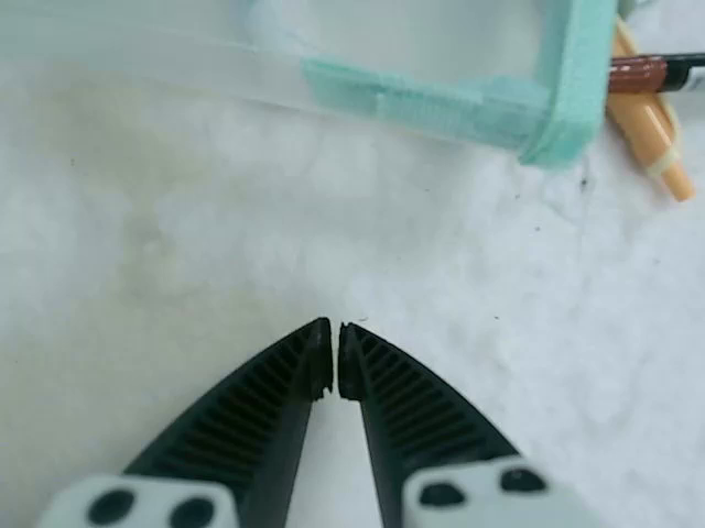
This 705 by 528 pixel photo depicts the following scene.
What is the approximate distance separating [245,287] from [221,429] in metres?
0.055

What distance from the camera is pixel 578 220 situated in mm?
149

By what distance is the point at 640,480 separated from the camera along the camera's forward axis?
0.470 feet

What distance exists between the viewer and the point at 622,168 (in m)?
0.150

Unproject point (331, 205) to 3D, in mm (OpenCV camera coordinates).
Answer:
(-9, -18, 147)

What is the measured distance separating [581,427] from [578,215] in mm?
62

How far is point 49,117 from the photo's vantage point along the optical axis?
144mm

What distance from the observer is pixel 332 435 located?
0.461 ft

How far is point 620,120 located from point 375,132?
71 millimetres

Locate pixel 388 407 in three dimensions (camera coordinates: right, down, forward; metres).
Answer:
(0.005, 0.029, 0.101)

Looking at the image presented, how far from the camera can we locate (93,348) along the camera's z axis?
13.9 cm

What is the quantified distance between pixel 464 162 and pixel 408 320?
0.050m

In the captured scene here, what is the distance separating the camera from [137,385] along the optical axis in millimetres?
139

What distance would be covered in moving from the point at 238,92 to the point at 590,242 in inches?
4.49

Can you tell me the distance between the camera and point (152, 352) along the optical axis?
14.0 centimetres

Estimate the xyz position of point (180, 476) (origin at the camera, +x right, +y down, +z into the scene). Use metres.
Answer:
(-0.030, 0.035, 0.083)

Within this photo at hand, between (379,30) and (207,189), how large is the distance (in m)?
0.070

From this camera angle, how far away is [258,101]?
0.148m
